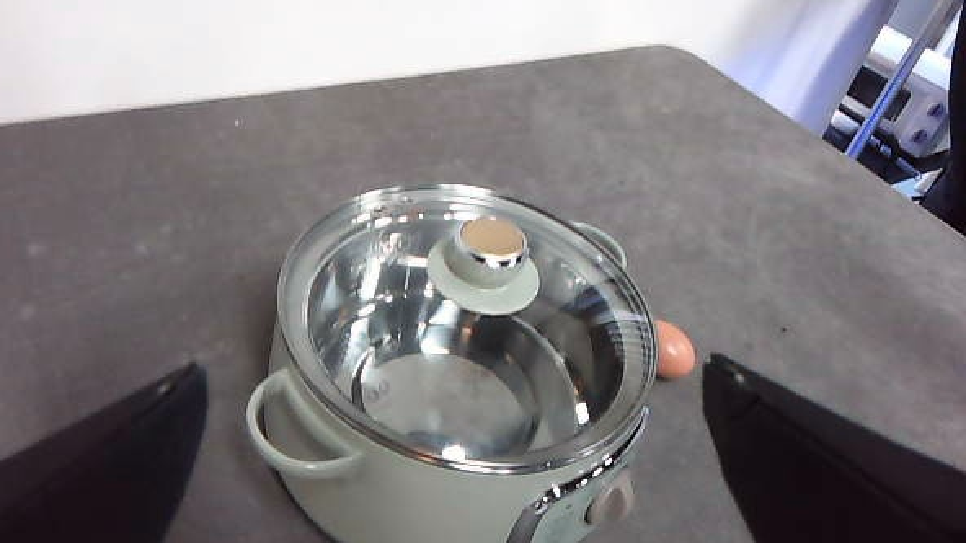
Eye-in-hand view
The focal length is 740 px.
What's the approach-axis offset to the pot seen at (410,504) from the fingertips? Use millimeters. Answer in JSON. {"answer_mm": 205}
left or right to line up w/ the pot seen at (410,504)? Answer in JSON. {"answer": "left"}
